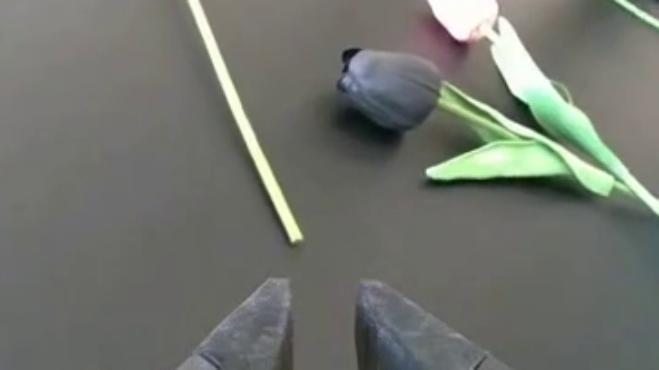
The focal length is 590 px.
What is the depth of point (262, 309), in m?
0.089
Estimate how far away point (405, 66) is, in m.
0.254
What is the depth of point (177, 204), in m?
0.205
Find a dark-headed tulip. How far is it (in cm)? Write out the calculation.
Position in the image: (391, 91)
Opposite edges: (339, 81), (437, 99)
Apparent size = √((437 − 339)² + (99 − 81)²) = 100 px
Physical size ≈ 4.4 cm
Depth = focal length × physical size ÷ apparent size = 590 × 4.4 ÷ 100 = 26.0 cm
